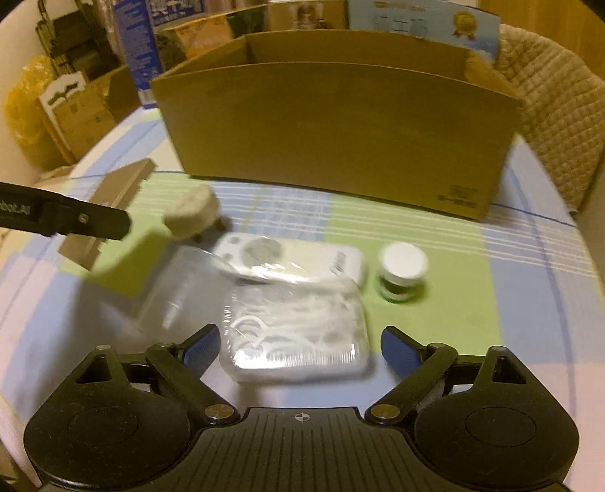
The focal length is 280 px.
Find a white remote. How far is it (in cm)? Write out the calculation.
Location: (257, 257)
Edge pixels: (212, 251), (364, 269)
Apparent size = sqrt((364 - 212)^2 + (269 - 251)^2) = 153 px
True size ≈ 11.7 cm
Depth = focal length * true size / apparent size = 280 * 11.7 / 153 = 21.4 cm
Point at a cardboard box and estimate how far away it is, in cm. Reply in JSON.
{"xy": [393, 117], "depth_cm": 18.1}
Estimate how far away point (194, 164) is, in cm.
28.8
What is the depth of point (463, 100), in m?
0.150
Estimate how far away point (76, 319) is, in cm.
19.9
